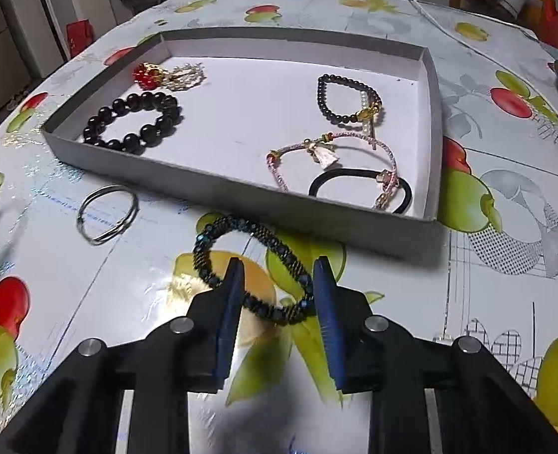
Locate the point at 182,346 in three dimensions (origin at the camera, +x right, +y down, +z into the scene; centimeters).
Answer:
(-2.5, 3.2, 7.4)

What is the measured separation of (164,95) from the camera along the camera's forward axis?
23.6 centimetres

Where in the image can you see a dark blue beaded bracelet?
[250, 228]

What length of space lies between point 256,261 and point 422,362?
0.10 metres

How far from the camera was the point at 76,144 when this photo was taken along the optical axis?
0.575ft

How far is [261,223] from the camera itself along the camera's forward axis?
0.550 ft

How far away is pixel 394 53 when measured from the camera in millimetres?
228

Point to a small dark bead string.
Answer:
(347, 101)

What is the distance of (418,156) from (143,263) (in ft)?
0.60

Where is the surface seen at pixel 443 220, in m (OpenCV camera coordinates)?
(0.097, -0.002, 0.163)

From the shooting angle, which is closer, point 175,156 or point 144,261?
point 144,261

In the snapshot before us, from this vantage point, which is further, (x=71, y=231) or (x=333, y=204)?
(x=71, y=231)

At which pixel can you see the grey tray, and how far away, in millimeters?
[230,190], 151 millimeters

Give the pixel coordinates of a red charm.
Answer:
[148,73]

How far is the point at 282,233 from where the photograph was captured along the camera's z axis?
0.542 feet

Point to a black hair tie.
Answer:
(359, 190)

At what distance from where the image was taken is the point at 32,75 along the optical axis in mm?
2184

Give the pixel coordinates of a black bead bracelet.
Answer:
[133,128]

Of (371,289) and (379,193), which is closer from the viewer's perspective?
(371,289)

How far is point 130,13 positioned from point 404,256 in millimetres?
2820

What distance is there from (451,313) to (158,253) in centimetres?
16.0

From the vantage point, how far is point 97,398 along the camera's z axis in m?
0.06

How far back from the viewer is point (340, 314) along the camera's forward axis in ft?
0.29
